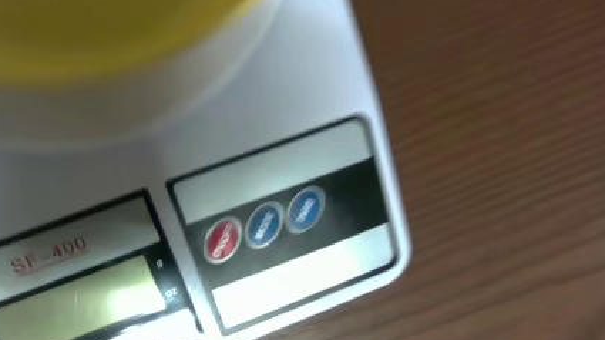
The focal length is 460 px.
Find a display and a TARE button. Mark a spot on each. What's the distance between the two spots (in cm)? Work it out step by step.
Display: at (111, 296), depth: about 14.5 cm
TARE button: at (308, 204), depth: about 15.2 cm
Gap in the image plane: about 6.9 cm
Depth gap = 15.2 - 14.5 = 0.7 cm
Total distance = sqrt(gap in the image plane^2 + depth gap^2) = sqrt(6.9^2 + 0.7^2) = 6.9 cm
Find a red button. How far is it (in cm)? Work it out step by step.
Pixel: (222, 236)
Edges: (217, 264), (226, 218)
Size in the image = sqrt((226 - 217)^2 + (264 - 218)^2) = 47 px
Physical size: about 1.5 cm
Depth = focal length * physical size / size in the image = 460 * 1.5 / 47 = 14.7 cm
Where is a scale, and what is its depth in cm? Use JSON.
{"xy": [106, 262], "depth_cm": 14.2}
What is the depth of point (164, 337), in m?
0.152
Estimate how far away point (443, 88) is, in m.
0.177
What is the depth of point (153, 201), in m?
0.141
